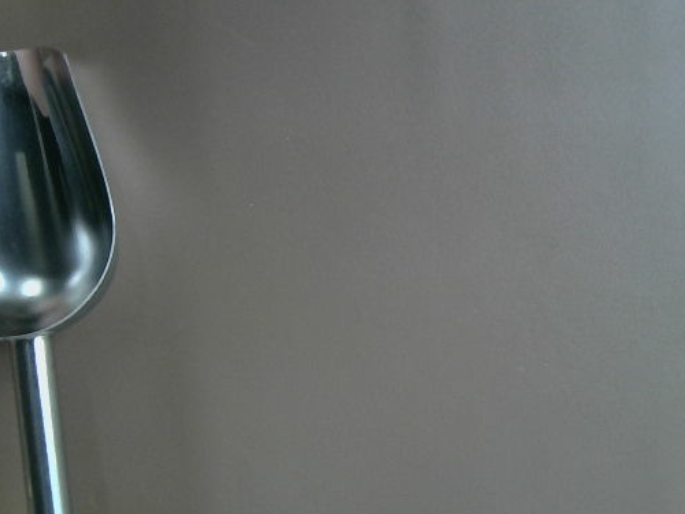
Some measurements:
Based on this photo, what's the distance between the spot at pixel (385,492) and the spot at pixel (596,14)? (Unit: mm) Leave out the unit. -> 284
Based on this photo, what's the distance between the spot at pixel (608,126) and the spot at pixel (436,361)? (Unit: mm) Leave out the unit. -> 158
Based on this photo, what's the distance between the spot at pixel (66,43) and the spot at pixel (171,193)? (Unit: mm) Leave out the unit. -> 92
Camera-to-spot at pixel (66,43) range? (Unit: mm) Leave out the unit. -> 331
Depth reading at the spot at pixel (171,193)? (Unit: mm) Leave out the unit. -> 337
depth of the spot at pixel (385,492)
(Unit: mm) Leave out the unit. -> 349
